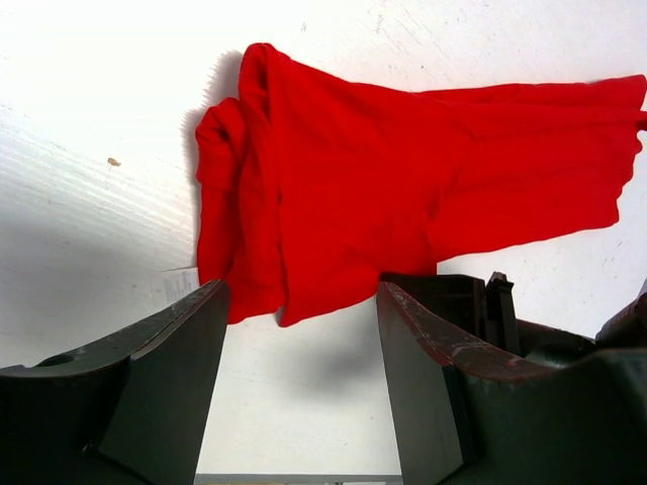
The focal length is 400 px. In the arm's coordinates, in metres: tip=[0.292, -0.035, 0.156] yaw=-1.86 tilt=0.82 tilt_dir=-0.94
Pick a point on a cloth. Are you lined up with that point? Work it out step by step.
Cloth: pixel (338, 182)
Going straight down, the gripper lands at: (193, 223)
Offset right in the picture ≈ 0.096 m
Offset up in the picture ≈ 0.024 m
Picture right, in the arm's axes = (cos(yaw), sin(yaw)) = (cos(-1.86), sin(-1.86)) = (-0.285, -0.958)
Picture up, in the arm's axes = (-sin(yaw), cos(yaw)) = (0.958, -0.285)
Move = offset right * picture right + offset up * picture up = 0.096 * (-0.285, -0.958) + 0.024 * (0.958, -0.285) = (-0.004, -0.099) m
Goal = tip + move = (0.292, -0.035) + (-0.004, -0.099) = (0.288, -0.134) m
Length of the move = sqrt((-0.004)^2 + (-0.099)^2) = 0.099 m
Lined up (within 0.02 m)? 0.099 >= 0.02, so no
